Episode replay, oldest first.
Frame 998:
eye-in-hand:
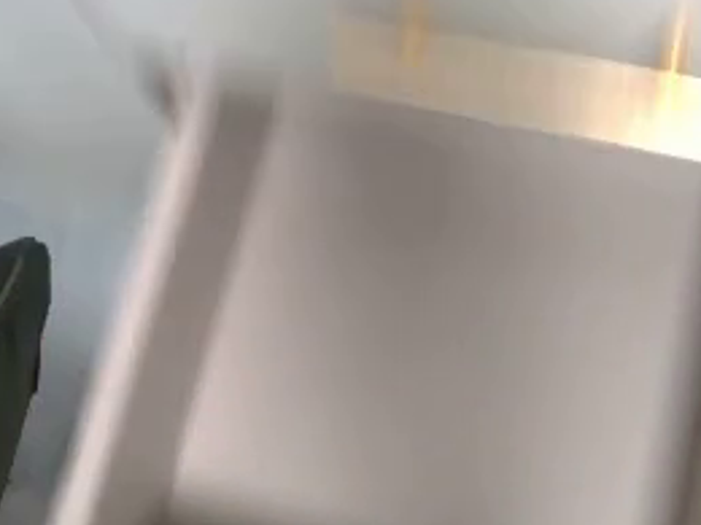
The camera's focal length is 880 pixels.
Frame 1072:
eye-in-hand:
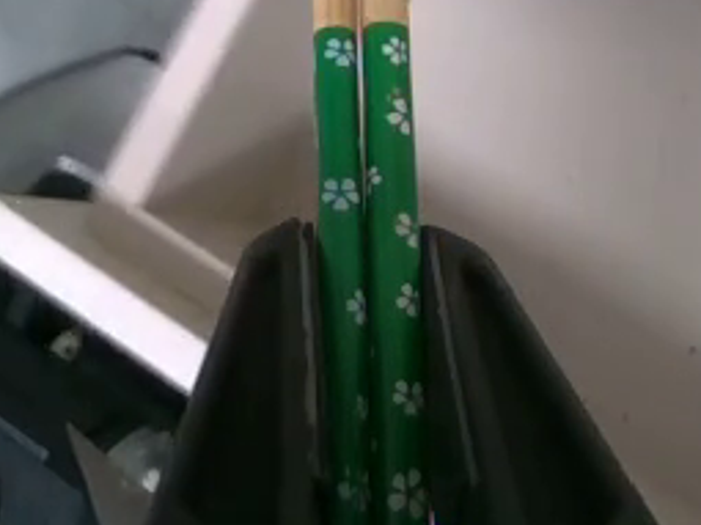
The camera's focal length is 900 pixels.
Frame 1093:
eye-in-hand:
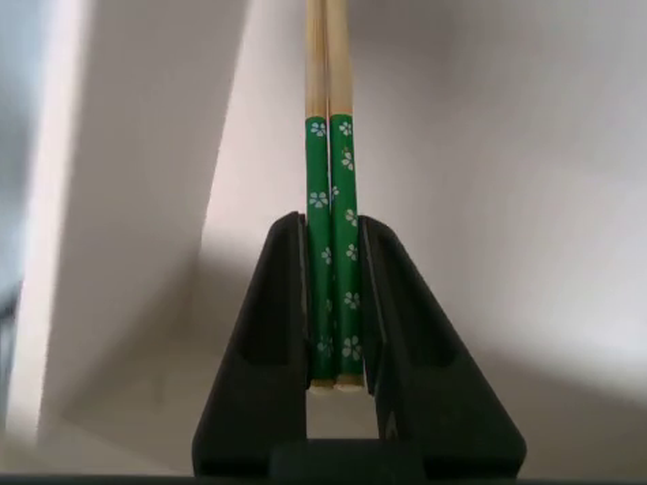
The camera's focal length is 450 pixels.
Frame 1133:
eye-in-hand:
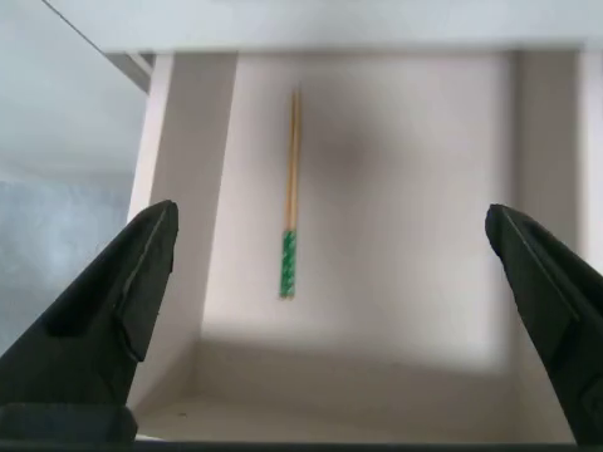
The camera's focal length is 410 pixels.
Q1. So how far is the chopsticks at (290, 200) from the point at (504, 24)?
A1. ~24.8 cm

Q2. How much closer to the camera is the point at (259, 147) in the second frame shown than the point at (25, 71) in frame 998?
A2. 6.2 cm

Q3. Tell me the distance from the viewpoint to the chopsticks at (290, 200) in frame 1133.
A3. ~42.3 cm

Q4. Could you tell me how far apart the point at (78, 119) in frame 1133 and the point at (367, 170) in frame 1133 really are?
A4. ~29.3 cm

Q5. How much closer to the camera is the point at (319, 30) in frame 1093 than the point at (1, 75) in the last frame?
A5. 19.7 cm

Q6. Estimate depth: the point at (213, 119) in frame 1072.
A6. ~33.0 cm

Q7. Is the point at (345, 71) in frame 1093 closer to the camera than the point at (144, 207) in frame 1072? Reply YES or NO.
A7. YES

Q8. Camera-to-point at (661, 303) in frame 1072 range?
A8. ~40.4 cm

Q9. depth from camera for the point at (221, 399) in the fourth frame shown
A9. ~41.2 cm

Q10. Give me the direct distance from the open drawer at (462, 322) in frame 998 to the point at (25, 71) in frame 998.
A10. ~28.8 cm

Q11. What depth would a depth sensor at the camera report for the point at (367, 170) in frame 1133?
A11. ~41.3 cm

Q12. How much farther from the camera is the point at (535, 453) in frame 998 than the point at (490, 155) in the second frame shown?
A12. 11.1 cm

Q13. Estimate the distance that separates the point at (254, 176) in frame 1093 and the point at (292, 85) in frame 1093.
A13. ~5.7 cm

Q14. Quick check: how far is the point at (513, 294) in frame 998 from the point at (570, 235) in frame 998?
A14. ~5.0 cm

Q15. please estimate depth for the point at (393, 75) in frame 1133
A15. ~42.3 cm

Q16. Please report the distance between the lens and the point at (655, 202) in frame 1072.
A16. ~40.0 cm

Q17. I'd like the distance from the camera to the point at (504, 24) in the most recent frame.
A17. ~22.8 cm

